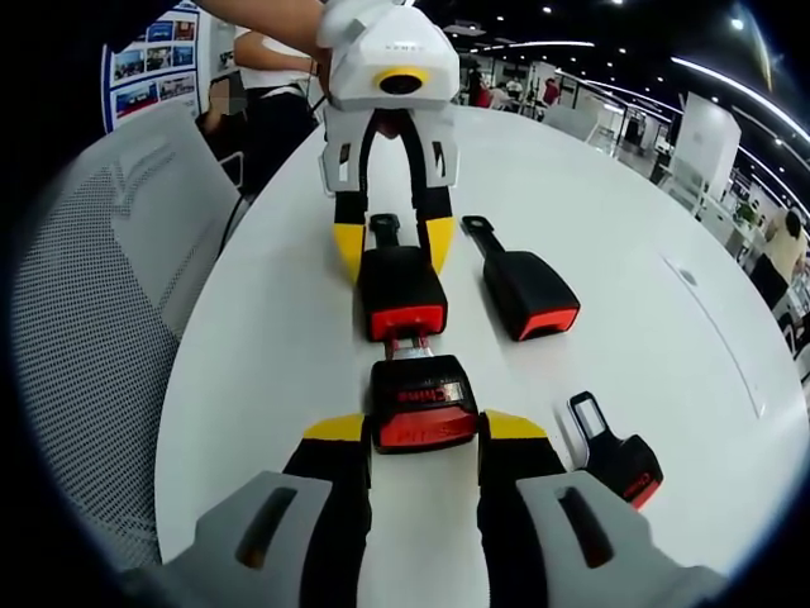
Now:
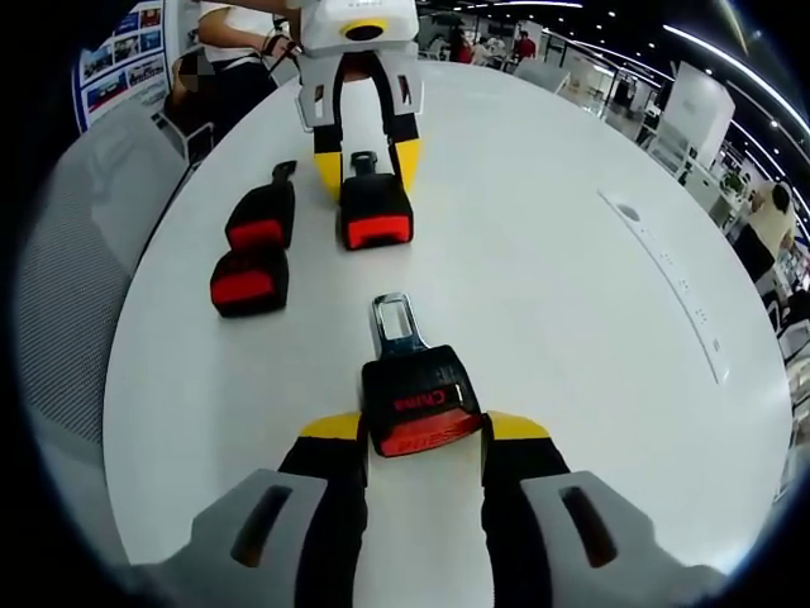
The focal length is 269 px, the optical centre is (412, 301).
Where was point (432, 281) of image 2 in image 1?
[588, 369]
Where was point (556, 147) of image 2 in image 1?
[617, 210]
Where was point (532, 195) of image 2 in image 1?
[622, 269]
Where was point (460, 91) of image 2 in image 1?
[516, 145]
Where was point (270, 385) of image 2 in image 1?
[466, 502]
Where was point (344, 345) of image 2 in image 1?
hidden
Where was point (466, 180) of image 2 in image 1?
[572, 254]
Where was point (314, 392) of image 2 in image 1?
hidden
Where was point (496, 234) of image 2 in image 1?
[615, 315]
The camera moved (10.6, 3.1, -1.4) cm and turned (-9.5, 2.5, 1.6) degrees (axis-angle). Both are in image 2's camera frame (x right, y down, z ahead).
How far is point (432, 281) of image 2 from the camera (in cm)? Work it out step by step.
Match in image 1: (588, 369)
Lens distortion: too large to triangulate
Depth by eye ≈ 18.2 cm
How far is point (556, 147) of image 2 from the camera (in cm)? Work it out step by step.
Match in image 1: (617, 210)
Lens distortion: too large to triangulate
Depth by eye ≈ 36.1 cm
